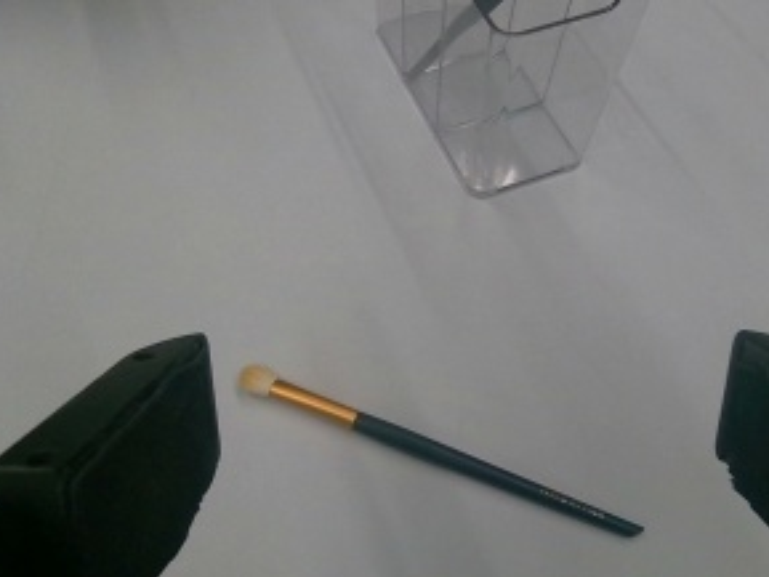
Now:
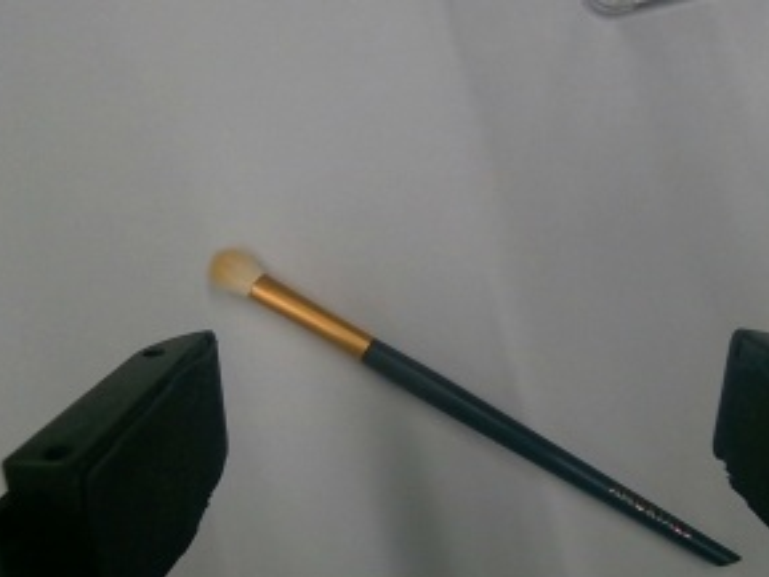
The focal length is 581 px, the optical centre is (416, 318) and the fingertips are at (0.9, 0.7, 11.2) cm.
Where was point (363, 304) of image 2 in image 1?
[350, 394]
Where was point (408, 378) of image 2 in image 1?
[389, 436]
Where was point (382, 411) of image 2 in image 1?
[370, 465]
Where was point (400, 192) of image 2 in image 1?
[368, 316]
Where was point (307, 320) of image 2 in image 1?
[311, 405]
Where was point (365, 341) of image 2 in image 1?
[353, 414]
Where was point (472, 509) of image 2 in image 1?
[448, 528]
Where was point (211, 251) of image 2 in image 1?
[239, 367]
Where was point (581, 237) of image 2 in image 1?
[496, 330]
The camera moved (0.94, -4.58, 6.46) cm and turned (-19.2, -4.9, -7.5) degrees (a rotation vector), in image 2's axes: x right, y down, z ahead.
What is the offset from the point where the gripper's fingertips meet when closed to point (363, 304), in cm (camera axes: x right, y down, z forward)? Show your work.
Match in image 1: (350, 394)
Lens distortion: small
Without the rotation = (350, 394) rotated by (19.2, 4.9, 7.5) degrees = (403, 192)
Parallax in y = 192 - 304 = -112 px
Pixels from centre = 192 - 318 = -126 px
Depth = (focal length · move down - pixels from centre · move ahead) / parallax = (581 · (-4.58) - (-126) · 6.46) / (-112) = (-2660.98 - (-813.96)) / (-112) = -1847.02 / (-112) = 16.5 cm
Right of the camera = (x - centre x) · depth / focal length = (363 - 416) · 16.5 / 581 = -1.5 cm
Down from the camera = (y - centre y) · depth / focal length = (304 - 318) · 16.5 / 581 = -0.4 cm
Offset = (right, down, depth) - fingertips = (-1.5, -0.4, 16.5) - (0.9, 0.7, 11.2) = (-2.4, -1.1, 5.3) cm
Between the fingers? no
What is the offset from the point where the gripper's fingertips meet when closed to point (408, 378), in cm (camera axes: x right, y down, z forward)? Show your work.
Match in image 1: (389, 436)
Lens distortion: small
Without the rotation = (389, 436) rotated by (19.2, 4.9, 7.5) degrees = (437, 238)
Parallax in y = 238 - 378 = -140 px
Pixels from centre = 238 - 318 = -80 px
Depth = (focal length · move down - pixels from centre · move ahead) / parallax = (581 · (-4.58) - (-80) · 6.46) / (-140) = (-2660.98 - (-516.8)) / (-140) = -2144.18 / (-140) = 15.3 cm
Right of the camera = (x - centre x) · depth / focal length = (408 - 416) · 15.3 / 581 = -0.2 cm
Down from the camera = (y - centre y) · depth / focal length = (378 - 318) · 15.3 / 581 = 1.6 cm
Offset = (right, down, depth) - fingertips = (-0.2, 1.6, 15.3) - (0.9, 0.7, 11.2) = (-1.1, 0.9, 4.1) cm
Between the fingers? no
